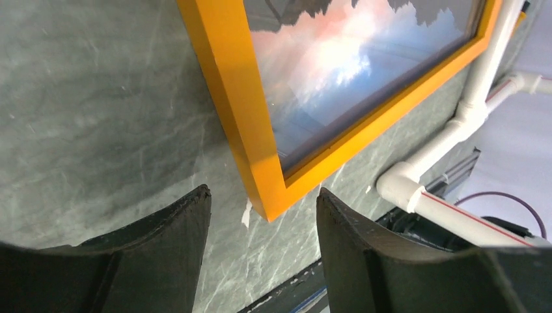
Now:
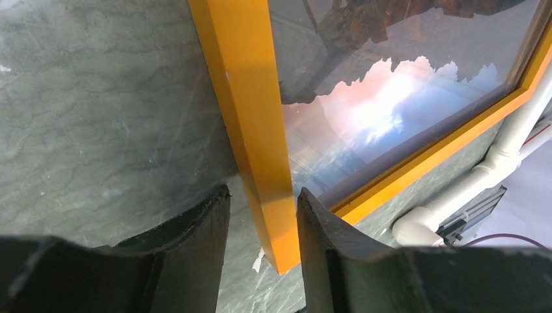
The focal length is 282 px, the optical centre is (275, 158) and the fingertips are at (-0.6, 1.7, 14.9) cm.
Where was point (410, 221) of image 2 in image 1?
[392, 175]
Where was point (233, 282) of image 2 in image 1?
[224, 238]
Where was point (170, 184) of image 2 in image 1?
[147, 117]
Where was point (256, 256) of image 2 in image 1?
[244, 208]
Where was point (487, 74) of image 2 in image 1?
[444, 20]
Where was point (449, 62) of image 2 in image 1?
[407, 3]
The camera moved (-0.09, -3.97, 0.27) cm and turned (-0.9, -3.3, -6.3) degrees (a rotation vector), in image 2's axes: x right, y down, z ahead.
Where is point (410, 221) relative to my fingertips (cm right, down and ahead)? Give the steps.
Same point in image 1: (392, 175)
Lens distortion: small
With the camera's turn undone = (392, 175) rotated by (0.9, 3.3, 6.3) degrees = (409, 185)
Shift in y = 185 − 221 = -36 px
Pixels from centre = 185 − 158 = 27 px
Depth = (focal length × move down − pixels from centre × move ahead) / shift = (282 × (-3.97) − 27 × 0.27) / (-36) = (-1119.54 − 7.29) / (-36) = -1126.83 / (-36) = 31.3 cm
Right of the camera ≈ 15.2 cm
Down from the camera ≈ 7.1 cm
Offset = (right, down, depth) − fingertips = (15.2, 7.1, 31.3) − (-0.6, 1.7, 14.9) = (15.8, 5.4, 16.4) cm
Between the fingers? no
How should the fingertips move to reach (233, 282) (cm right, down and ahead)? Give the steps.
Same point in image 1: (224, 238)
Lens distortion: small
With the camera's turn undone = (224, 238) rotated by (0.9, 3.3, 6.3) degrees = (233, 227)
Shift in y = 227 − 282 = -55 px
Pixels from centre = 227 − 158 = 69 px
Depth = (focal length × move down − pixels from centre × move ahead) / shift = (282 × (-3.97) − 69 × 0.27) / (-55) = (-1119.54 − 18.63) / (-55) = -1138.17 / (-55) = 20.7 cm
Right of the camera = (x − centre x) × depth / focal length = (233 − 275) × 20.7 / 282 = -3.1 cm
Down from the camera = (y − centre y) × depth / focal length = (282 − 158) × 20.7 / 282 = 9.1 cm
Offset = (right, down, depth) − fingertips = (-3.1, 9.1, 20.7) − (-0.6, 1.7, 14.9) = (-2.5, 7.4, 5.8) cm
Between the fingers? no
